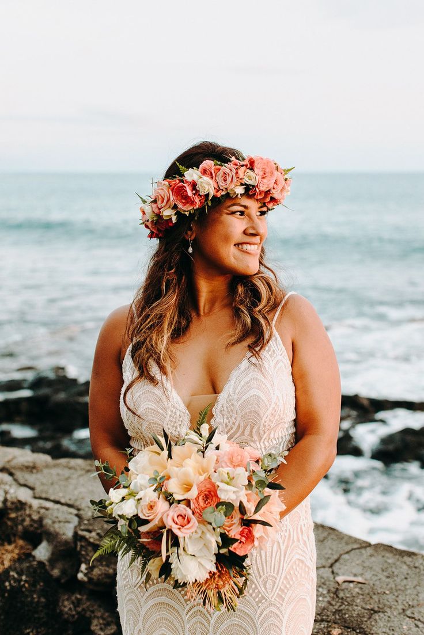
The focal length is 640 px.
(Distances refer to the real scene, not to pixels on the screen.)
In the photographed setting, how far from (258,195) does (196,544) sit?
5.33 ft

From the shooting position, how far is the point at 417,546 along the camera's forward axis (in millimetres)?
5750

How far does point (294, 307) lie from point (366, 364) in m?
8.80

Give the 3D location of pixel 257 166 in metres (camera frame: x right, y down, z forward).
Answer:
(0.21, -0.71, 3.00)

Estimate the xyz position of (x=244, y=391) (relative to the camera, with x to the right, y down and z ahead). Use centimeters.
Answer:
(14, 33, 285)

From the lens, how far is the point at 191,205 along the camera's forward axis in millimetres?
3004

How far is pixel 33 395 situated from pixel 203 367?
7.55 meters

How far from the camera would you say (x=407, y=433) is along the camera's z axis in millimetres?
8219

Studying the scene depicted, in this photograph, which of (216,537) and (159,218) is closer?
(216,537)

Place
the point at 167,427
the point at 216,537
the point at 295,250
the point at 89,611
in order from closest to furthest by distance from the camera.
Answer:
the point at 216,537
the point at 167,427
the point at 89,611
the point at 295,250

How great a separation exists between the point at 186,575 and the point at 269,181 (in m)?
1.77

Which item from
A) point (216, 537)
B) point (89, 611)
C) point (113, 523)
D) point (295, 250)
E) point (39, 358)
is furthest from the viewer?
point (295, 250)

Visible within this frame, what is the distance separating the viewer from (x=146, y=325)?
314 cm

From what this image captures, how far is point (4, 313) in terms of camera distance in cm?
1595

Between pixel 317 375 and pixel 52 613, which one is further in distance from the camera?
pixel 52 613

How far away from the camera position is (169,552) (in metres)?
2.14

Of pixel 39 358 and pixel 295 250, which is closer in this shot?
pixel 39 358

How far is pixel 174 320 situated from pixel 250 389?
60cm

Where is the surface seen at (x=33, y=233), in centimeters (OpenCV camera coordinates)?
(-1008, -474, 3603)

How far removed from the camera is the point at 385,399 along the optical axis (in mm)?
9523

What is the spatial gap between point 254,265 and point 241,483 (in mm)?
1162

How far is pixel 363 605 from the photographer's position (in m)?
3.27

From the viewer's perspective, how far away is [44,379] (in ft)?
34.8
